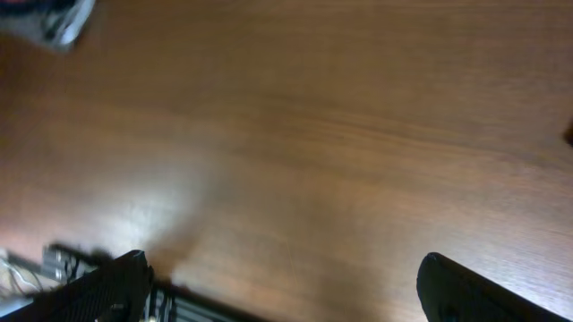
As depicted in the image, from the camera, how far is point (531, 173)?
34.5 cm

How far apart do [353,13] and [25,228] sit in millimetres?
818

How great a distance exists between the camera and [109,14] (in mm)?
537

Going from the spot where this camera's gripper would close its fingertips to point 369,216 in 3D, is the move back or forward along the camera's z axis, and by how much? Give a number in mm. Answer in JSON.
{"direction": "forward", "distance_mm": 314}

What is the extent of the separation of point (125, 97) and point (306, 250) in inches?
16.79

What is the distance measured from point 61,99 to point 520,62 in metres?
0.782

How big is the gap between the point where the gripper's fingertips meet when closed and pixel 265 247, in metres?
0.385

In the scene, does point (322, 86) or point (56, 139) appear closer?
point (322, 86)

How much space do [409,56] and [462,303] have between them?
1.219 feet

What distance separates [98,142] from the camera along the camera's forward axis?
56.8 centimetres

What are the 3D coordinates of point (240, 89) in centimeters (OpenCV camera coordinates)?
(-6.9, -11.1, 46.1)

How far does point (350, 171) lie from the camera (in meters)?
0.414

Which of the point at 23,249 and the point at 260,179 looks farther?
the point at 23,249

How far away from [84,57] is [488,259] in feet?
2.477

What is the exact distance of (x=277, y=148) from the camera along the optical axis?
44.7cm

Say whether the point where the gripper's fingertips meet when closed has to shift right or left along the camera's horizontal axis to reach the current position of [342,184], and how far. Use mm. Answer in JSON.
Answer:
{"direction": "right", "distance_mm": 84}

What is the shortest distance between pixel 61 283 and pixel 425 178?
2.377ft

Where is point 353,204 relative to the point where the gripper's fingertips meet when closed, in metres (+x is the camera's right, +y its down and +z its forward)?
(0.099, 0.029, 0.321)

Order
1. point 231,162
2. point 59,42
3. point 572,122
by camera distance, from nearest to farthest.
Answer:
point 572,122
point 231,162
point 59,42

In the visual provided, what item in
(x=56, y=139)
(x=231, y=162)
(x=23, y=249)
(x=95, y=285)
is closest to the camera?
(x=95, y=285)

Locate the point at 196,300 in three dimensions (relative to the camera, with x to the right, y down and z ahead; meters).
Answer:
(-0.155, 0.250, 0.511)

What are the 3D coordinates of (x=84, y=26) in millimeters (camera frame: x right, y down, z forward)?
(-387, -260, 558)

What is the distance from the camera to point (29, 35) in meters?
0.557

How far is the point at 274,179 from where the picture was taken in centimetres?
45.2

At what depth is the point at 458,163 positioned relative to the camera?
36.9cm

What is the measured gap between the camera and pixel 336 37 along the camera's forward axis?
40.9 cm

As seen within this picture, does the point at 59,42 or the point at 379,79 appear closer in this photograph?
the point at 379,79
